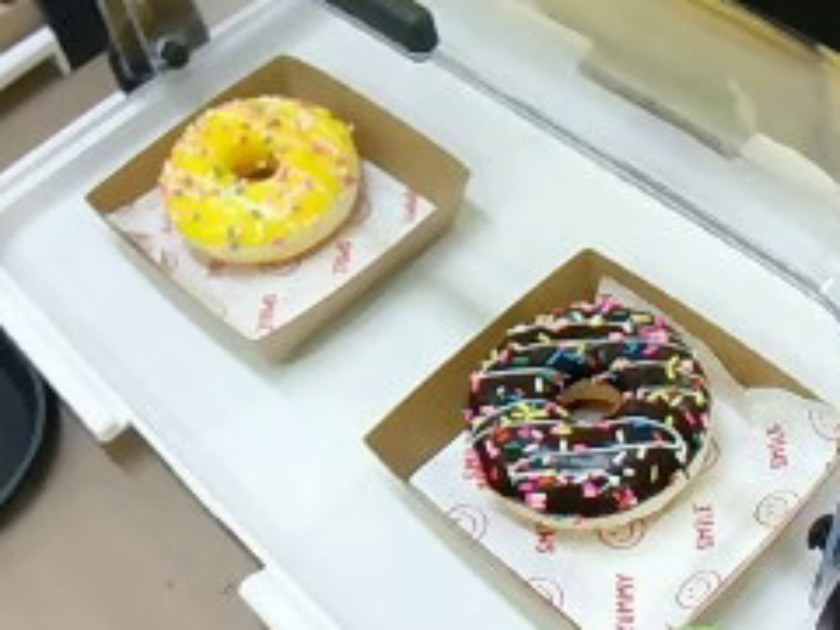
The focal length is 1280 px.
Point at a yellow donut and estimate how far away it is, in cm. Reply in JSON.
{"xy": [264, 169], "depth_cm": 58.4}
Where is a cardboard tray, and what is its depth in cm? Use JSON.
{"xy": [390, 141], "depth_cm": 59.6}
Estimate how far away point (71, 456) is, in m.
0.56
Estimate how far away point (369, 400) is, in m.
0.54
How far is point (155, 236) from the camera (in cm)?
60.4
